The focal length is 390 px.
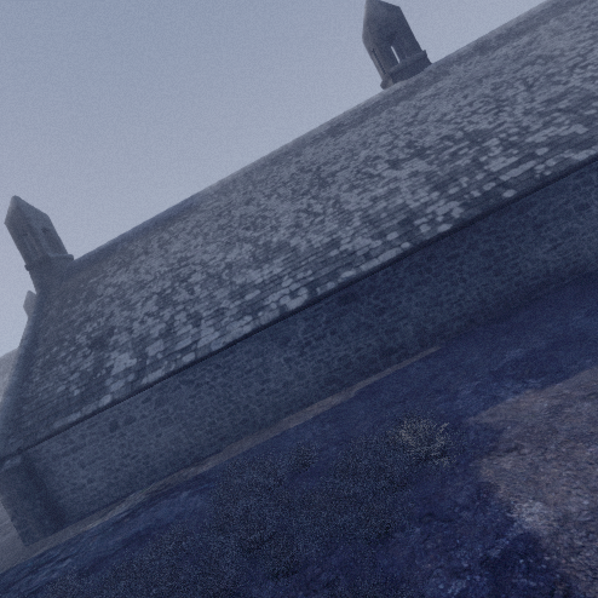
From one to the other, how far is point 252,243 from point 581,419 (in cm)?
1055

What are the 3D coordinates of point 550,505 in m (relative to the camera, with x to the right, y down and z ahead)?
(3.03, 2.49, 5.05)

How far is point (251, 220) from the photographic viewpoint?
48.9 ft

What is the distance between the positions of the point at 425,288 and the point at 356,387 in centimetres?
354

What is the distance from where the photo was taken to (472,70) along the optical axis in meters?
16.1

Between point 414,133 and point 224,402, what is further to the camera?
point 414,133

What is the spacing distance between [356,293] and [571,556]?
792 centimetres

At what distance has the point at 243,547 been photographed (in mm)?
6583

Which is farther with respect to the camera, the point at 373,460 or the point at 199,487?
the point at 199,487

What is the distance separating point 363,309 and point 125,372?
7.92 meters

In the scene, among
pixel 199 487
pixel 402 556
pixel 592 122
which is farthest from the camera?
pixel 592 122

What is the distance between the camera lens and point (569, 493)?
5.09m

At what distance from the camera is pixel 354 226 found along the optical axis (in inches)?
500

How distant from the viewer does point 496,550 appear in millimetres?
4816

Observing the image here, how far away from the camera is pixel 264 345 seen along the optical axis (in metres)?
11.8

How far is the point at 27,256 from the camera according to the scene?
56.7 ft

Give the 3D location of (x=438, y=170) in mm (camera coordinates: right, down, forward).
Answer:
(4557, -4277, 12898)

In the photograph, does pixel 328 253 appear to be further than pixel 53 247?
No

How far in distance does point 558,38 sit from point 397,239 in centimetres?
1145

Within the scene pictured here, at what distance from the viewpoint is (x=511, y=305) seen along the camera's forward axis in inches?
460

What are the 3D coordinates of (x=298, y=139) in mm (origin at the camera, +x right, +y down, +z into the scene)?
(-72, -7310, 17401)

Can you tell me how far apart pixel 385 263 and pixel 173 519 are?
858 cm

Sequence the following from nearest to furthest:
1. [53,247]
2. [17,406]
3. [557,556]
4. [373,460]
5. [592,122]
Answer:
[557,556] → [373,460] → [592,122] → [17,406] → [53,247]
